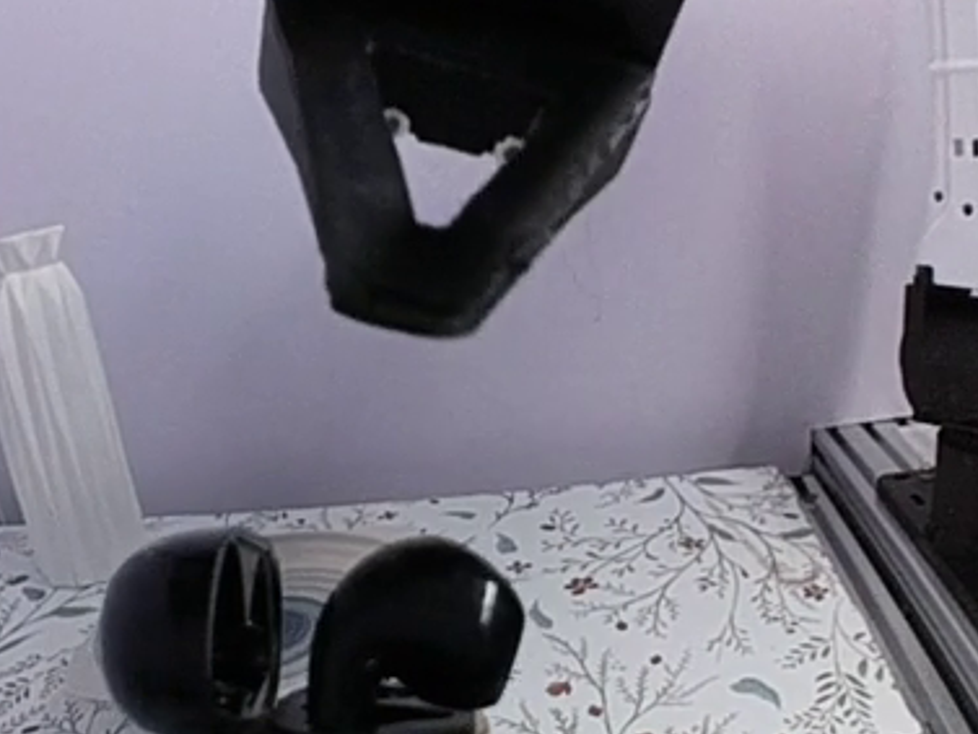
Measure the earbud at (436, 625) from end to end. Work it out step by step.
Physical size ≈ 2.0 cm
Edge pixels: (311, 651), (522, 608)
Size in the image = √((522 - 311)² + (651 - 608)²) = 215 px
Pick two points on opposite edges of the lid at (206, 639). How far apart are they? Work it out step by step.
Physical size ≈ 1.7 cm
Edge pixels: (97, 639), (278, 639)
Size in the image = 278 - 97 = 181 px
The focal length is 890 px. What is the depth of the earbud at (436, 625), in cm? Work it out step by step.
Depth = focal length × physical size / size in the image = 890 × 2.0 / 215 = 8.3 cm
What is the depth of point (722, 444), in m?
0.634
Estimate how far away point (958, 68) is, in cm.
33.1
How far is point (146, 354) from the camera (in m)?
0.712
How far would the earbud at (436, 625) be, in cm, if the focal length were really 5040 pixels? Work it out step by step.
Depth = focal length × physical size / size in the image = 5040 × 2.0 / 215 = 46.9 cm
